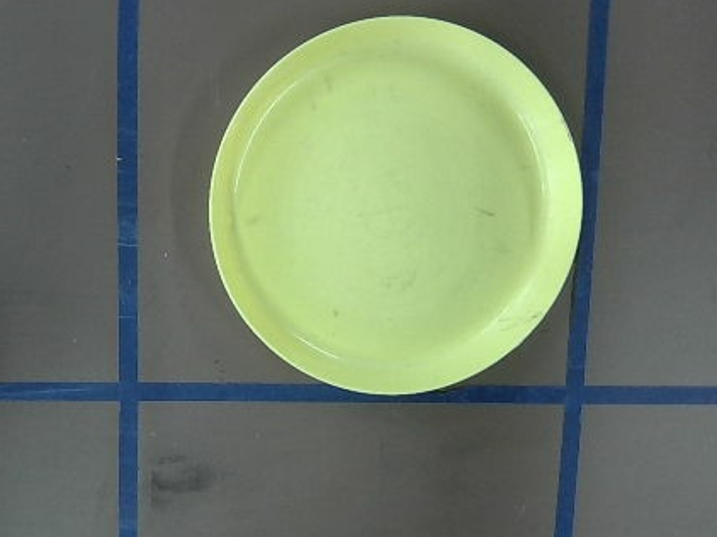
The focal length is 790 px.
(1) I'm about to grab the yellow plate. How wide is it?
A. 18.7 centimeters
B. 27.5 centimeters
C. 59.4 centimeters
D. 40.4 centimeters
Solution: A
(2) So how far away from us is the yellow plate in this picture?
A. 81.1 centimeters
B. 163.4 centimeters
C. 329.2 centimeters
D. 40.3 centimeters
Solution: D
